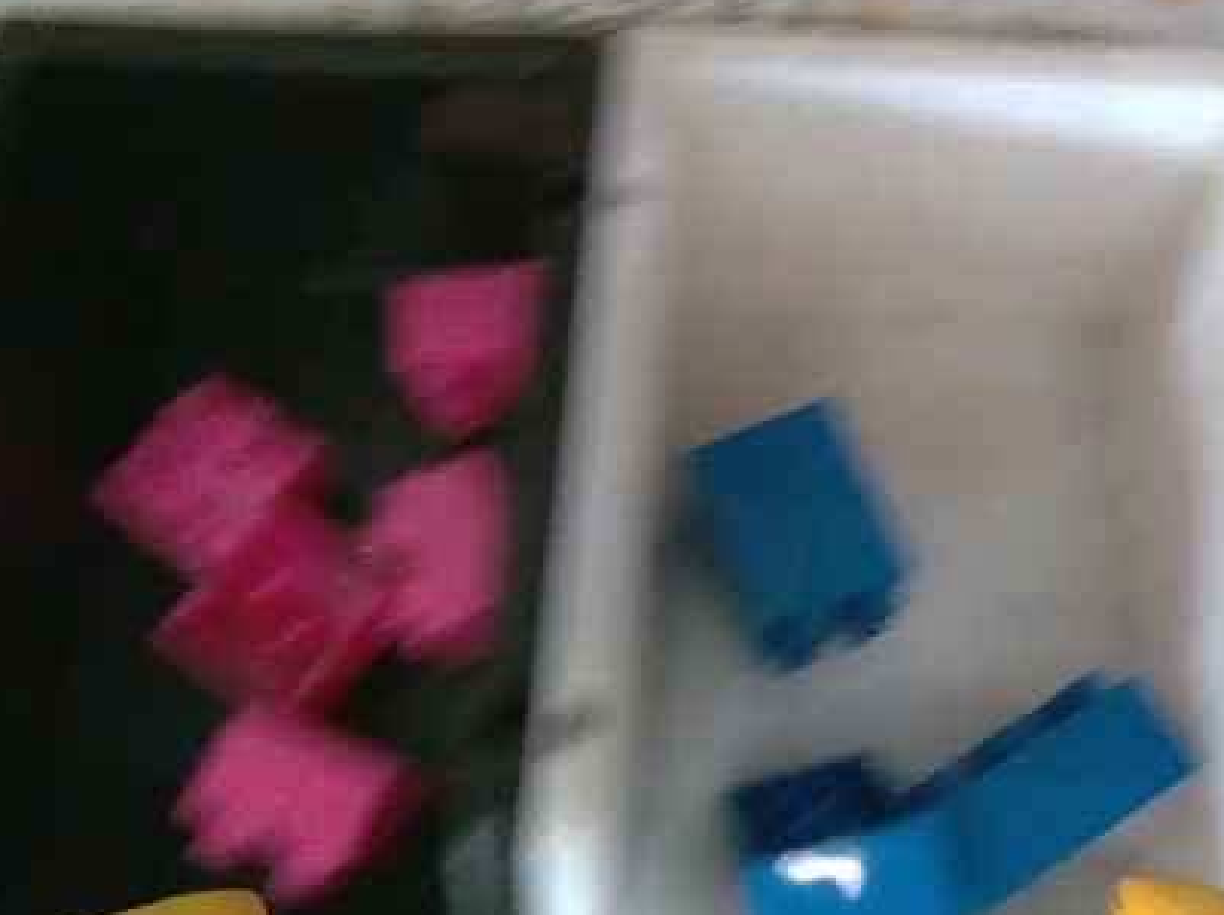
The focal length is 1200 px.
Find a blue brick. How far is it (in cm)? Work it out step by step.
Pixel: (792, 510)
Opposite edges: (753, 427), (841, 635)
Span in the image = √((841 − 753)² + (635 − 427)²) = 226 px
Actual span ≈ 4.3 cm
Distance from the camera = focal length × actual span ÷ span in the image = 1200 × 4.3 ÷ 226 = 22.8 cm
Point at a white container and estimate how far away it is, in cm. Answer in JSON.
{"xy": [1048, 263], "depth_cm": 25.1}
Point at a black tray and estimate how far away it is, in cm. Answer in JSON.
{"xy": [172, 205], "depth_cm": 25.5}
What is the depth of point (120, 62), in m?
0.214
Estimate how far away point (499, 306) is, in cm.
24.4
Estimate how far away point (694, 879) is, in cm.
23.5
